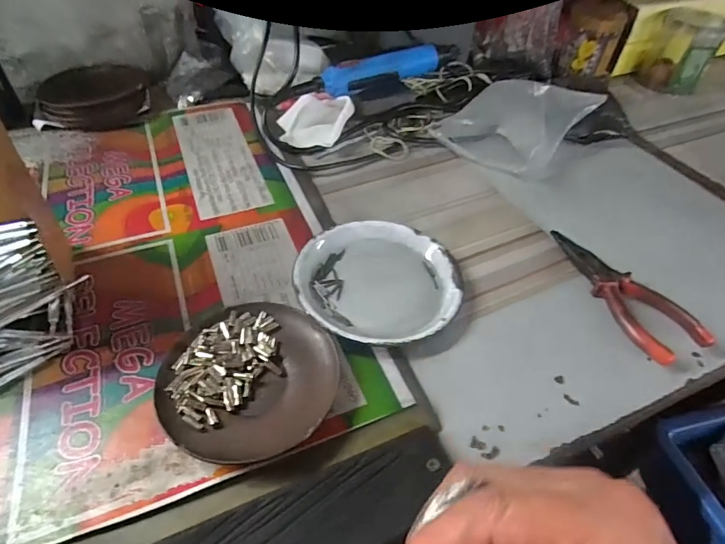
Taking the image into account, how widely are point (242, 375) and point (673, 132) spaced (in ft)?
2.045

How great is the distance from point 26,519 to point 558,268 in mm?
414

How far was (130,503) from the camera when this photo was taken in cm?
25.2

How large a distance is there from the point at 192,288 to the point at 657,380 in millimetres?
366

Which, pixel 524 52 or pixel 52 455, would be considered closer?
pixel 52 455

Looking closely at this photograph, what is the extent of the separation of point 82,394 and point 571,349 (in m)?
0.353

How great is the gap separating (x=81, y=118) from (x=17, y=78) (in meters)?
0.141

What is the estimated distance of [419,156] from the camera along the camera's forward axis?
0.516 metres

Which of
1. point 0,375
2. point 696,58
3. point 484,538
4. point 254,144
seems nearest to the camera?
point 484,538

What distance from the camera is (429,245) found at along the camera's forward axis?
400 mm

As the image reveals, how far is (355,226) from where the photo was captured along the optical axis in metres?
0.412

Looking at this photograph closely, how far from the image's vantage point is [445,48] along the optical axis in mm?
586

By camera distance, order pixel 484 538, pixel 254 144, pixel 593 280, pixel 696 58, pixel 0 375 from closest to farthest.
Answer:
pixel 484 538 → pixel 0 375 → pixel 593 280 → pixel 254 144 → pixel 696 58

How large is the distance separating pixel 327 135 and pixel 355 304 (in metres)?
0.239

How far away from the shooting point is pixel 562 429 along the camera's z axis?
300 millimetres

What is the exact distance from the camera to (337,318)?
347mm

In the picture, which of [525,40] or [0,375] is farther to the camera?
[525,40]

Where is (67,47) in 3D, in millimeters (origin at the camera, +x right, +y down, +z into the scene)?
(-366, -278, 558)

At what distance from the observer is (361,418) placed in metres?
0.293

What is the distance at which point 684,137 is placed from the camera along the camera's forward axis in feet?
1.914

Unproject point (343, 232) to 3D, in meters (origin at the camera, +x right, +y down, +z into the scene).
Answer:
(-0.017, -0.035, 0.405)

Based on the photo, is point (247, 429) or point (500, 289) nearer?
point (247, 429)

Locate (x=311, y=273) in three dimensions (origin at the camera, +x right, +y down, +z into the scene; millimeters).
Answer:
(-42, 1, 375)
